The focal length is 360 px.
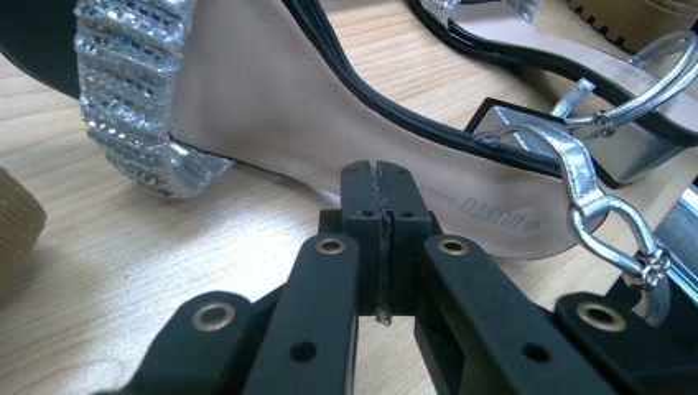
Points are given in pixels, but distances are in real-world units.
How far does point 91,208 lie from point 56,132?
4.2 centimetres

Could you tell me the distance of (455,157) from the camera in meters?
0.140

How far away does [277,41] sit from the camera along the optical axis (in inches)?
4.82

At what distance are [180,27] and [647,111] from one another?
0.739 feet

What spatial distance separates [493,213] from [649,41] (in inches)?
13.56

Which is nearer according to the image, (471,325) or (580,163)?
(471,325)

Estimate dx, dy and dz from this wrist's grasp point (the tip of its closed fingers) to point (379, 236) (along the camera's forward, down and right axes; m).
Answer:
(-0.028, 0.007, -0.003)

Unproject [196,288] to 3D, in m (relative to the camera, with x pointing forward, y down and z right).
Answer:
(0.137, 0.035, -0.058)

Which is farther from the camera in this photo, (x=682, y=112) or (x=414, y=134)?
(x=682, y=112)

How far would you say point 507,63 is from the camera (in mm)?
288

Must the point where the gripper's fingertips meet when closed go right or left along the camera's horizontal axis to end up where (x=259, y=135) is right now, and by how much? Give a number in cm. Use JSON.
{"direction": "left", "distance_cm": 4.7}

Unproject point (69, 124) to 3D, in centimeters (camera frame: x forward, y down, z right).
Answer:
(15.8, -3.3, -12.4)

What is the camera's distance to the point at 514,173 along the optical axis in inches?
5.65

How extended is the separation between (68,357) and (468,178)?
15.6 cm

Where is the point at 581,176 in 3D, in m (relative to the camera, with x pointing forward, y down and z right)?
(0.119, -0.007, 0.078)

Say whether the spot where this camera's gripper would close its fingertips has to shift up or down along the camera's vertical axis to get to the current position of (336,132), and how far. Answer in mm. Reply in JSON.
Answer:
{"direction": "up", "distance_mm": 28}

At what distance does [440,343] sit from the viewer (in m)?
0.075

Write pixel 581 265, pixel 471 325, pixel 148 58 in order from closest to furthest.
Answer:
pixel 471 325 → pixel 148 58 → pixel 581 265

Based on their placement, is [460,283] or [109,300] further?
[109,300]

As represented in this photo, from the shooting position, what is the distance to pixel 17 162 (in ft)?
0.469

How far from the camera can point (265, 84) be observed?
0.433 feet

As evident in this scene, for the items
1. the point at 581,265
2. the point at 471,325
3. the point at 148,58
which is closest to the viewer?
the point at 471,325

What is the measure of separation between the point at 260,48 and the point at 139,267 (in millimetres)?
93

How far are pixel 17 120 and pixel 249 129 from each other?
10.1 cm

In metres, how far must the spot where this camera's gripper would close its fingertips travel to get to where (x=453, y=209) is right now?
0.056

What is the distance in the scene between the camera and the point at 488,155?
139 mm

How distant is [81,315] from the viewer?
0.122 meters
